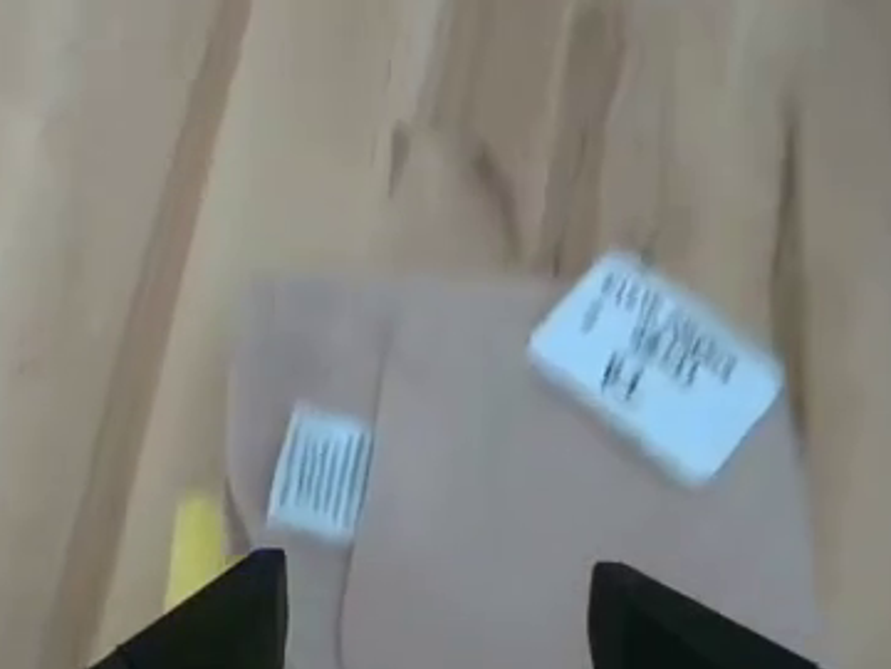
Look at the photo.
To push the white tag near x=654, y=367 aside, should the gripper travel along the right or left part of the frame?
1: right
2: left
=> 1
Is the right half of the image free of the white tag near x=654, y=367?
1: no
2: yes
=> 1
